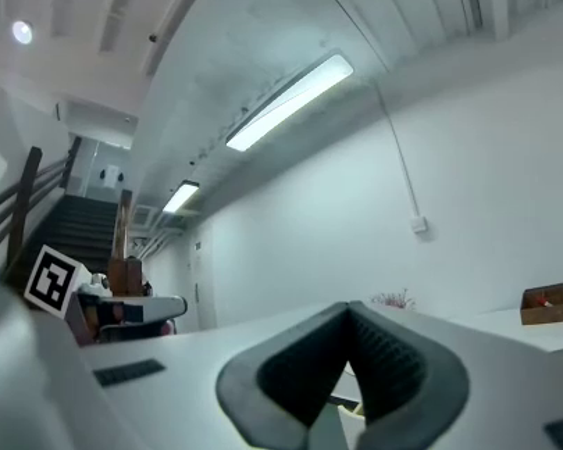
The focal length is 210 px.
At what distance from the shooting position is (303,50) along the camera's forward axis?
4.001 ft

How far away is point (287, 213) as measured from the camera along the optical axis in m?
2.10

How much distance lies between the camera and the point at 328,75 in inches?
40.97

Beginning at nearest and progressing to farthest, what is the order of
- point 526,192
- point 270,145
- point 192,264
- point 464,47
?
point 526,192
point 464,47
point 270,145
point 192,264

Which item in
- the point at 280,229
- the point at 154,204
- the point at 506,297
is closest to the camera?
the point at 506,297

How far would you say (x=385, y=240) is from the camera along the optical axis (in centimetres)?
127.2

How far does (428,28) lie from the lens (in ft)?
2.77

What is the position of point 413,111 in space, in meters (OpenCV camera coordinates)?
(0.896, -0.805, 1.136)

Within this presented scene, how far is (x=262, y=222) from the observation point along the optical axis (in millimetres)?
2420

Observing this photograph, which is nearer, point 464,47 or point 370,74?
point 464,47

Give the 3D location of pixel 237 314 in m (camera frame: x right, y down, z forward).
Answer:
(-0.602, 1.147, 2.735)

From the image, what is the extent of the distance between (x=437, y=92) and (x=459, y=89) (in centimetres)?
16.0

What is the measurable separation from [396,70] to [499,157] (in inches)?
43.61

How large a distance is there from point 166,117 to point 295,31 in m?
1.20

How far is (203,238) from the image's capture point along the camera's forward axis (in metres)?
3.84

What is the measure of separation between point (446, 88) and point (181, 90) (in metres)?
1.88

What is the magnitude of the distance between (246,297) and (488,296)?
94.16 inches

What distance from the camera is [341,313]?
0.346 feet

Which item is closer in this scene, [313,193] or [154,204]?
[313,193]

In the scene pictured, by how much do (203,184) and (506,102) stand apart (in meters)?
3.81

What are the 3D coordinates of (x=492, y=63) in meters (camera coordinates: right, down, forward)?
(1.311, -1.069, 0.652)

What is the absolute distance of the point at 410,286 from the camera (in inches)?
44.06

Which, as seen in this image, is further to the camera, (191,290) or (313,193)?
(191,290)
